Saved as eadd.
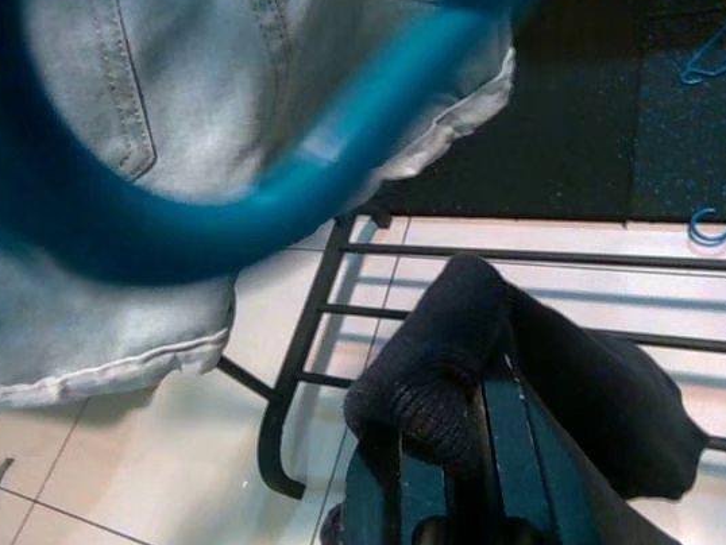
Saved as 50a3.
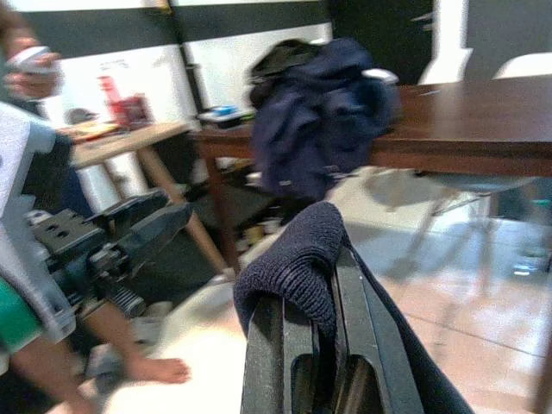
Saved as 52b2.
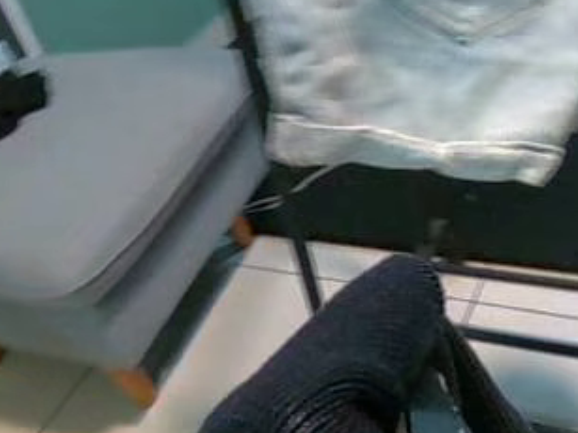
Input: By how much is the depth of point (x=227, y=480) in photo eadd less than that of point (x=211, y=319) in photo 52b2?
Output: 403 millimetres.
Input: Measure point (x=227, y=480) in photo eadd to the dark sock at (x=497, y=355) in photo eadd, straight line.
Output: 799 millimetres.
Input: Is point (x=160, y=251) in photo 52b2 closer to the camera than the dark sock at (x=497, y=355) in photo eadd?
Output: No.
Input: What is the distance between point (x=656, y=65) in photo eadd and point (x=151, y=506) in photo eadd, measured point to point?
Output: 1058 millimetres.
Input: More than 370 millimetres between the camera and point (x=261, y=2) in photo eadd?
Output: No.
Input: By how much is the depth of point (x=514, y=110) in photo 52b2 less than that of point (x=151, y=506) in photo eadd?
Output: 383 millimetres.
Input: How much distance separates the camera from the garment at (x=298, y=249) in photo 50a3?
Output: 79 millimetres.
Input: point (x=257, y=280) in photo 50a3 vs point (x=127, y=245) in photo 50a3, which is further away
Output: Point (x=127, y=245) in photo 50a3.
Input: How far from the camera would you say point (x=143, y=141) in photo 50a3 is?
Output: 1102 millimetres.
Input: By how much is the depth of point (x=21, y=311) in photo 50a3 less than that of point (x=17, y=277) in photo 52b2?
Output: 729 millimetres.
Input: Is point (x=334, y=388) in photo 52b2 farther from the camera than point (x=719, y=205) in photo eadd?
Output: No.
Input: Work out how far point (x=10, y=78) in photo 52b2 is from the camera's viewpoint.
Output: 1230 millimetres.
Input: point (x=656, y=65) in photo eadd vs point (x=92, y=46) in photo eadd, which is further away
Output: Point (x=656, y=65) in photo eadd.
